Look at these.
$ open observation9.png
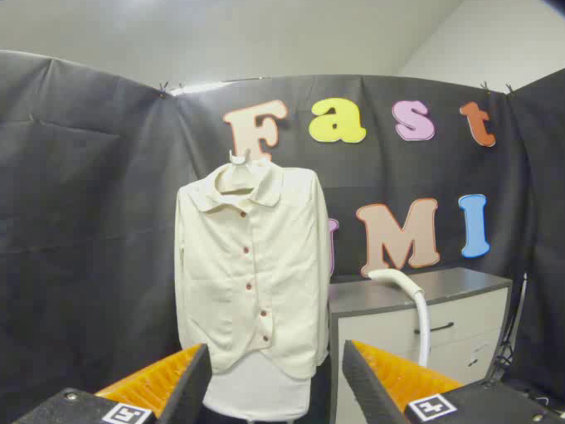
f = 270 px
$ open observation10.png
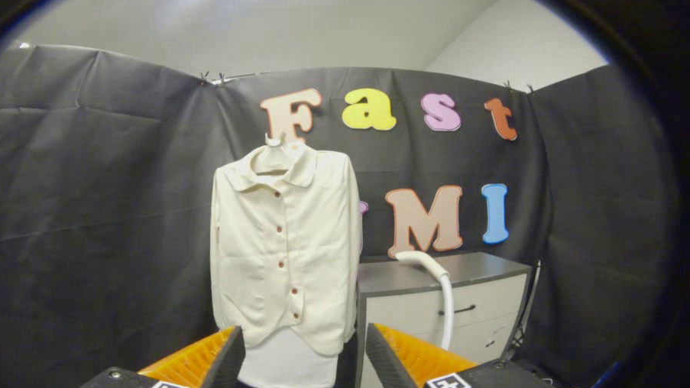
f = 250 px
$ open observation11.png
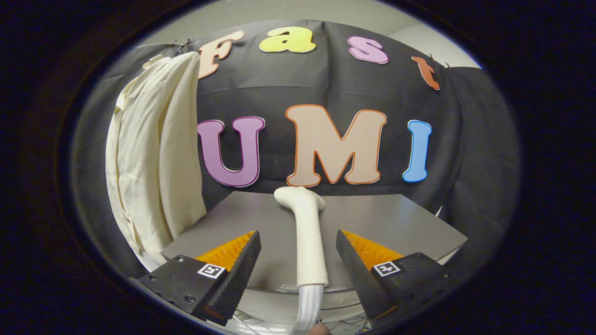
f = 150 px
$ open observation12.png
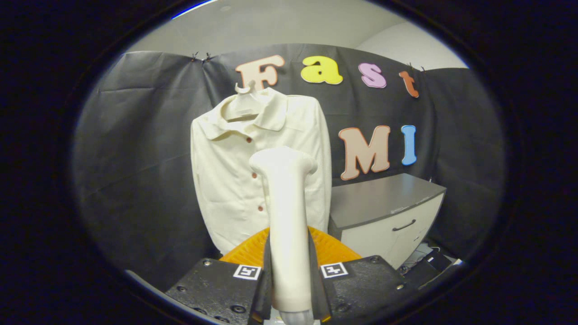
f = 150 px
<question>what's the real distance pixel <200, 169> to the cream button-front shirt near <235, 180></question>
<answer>around 12.1 cm</answer>
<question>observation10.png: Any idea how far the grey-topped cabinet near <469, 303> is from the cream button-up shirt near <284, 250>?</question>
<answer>around 53.7 cm</answer>
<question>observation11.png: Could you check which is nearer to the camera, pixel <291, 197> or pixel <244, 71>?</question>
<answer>pixel <291, 197></answer>
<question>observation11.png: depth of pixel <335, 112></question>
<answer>around 47.0 cm</answer>
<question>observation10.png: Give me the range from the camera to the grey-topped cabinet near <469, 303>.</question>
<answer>around 56.4 cm</answer>
